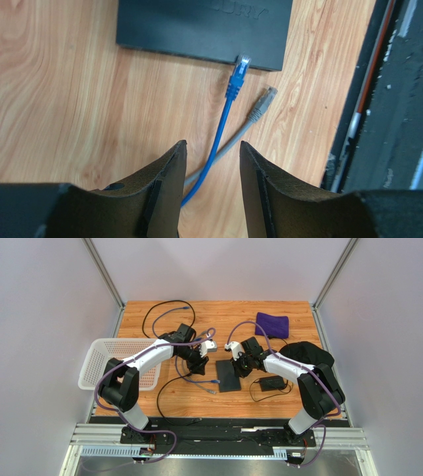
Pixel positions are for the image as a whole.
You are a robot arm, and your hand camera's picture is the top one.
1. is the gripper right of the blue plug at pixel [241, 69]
No.
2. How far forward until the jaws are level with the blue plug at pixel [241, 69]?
8.3 cm.
